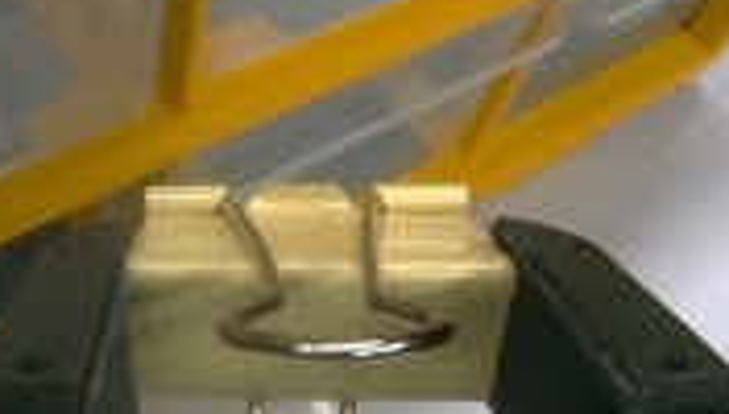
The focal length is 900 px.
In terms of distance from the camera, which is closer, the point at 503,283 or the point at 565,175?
the point at 503,283

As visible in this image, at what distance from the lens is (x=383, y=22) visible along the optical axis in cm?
20.5

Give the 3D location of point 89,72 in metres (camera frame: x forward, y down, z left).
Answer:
(0.155, -0.024, 0.049)

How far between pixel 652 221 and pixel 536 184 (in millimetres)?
45

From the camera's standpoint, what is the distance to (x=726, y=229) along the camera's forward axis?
35.8cm

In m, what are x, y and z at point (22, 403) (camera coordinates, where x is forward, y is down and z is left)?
(0.067, 0.015, 0.027)

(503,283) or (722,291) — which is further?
(722,291)

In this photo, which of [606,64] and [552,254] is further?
[606,64]

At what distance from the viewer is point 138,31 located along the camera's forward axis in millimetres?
155

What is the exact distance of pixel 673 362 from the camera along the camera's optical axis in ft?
0.257

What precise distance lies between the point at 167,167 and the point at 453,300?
0.334 ft

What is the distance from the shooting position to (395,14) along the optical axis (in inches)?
8.17

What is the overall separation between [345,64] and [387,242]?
107mm

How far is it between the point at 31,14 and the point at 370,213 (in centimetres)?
7.0

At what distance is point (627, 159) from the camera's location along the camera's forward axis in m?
0.365

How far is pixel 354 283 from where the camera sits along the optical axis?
96 mm

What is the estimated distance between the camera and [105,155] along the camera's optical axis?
0.168m

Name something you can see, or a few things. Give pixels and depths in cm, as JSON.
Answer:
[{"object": "pale yellow binder clip", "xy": [312, 316], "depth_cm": 9.7}]
